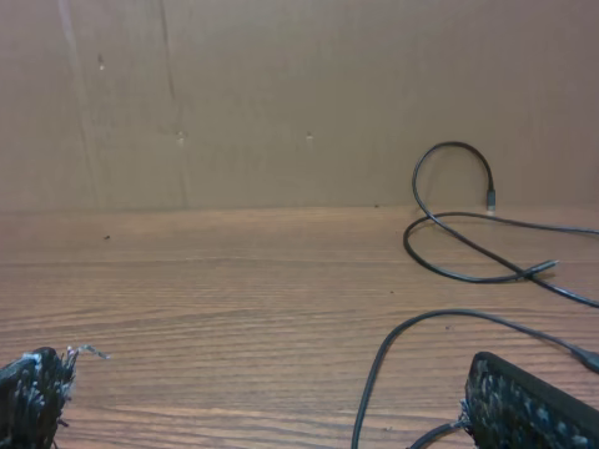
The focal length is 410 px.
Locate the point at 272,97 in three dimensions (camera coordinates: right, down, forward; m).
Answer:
(-0.039, -0.179, 0.571)

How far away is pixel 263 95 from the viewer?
1.869 ft

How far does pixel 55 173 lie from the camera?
616mm

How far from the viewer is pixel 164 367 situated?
1.112ft

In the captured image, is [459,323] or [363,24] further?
[363,24]

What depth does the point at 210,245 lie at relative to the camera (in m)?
0.533

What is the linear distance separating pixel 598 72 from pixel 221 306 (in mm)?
574

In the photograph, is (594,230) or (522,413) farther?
(594,230)

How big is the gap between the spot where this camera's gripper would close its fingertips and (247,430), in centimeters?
22.4

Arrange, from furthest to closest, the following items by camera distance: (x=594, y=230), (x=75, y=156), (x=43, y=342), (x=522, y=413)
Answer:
(x=75, y=156) → (x=594, y=230) → (x=43, y=342) → (x=522, y=413)

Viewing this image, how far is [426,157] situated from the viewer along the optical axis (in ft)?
1.995

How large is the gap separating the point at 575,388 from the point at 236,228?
411mm

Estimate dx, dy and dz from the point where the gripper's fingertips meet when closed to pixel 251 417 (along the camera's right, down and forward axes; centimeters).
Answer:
(-2.9, 10.8, 20.2)

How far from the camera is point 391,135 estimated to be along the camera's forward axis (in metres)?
0.594

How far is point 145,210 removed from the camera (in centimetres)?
64.1

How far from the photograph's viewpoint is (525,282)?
44.9cm

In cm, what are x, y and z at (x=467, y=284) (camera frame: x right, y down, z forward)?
(17.9, 6.5, 44.5)

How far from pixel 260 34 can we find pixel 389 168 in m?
0.265

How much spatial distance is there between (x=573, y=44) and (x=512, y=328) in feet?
1.314

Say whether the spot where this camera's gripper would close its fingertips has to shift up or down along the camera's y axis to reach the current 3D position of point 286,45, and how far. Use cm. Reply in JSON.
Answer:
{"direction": "up", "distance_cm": 27.6}

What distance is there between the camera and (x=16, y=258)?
0.505 metres

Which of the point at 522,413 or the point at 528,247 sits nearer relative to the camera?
the point at 522,413

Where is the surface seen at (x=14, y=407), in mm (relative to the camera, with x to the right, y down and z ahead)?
(-52, 34, 70)

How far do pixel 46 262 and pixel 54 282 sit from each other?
0.058 m

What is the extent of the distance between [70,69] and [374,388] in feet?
1.866

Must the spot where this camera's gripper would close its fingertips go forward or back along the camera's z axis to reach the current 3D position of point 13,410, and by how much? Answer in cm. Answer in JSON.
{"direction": "back", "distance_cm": 2.5}

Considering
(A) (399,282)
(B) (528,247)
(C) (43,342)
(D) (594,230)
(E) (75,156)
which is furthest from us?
(E) (75,156)
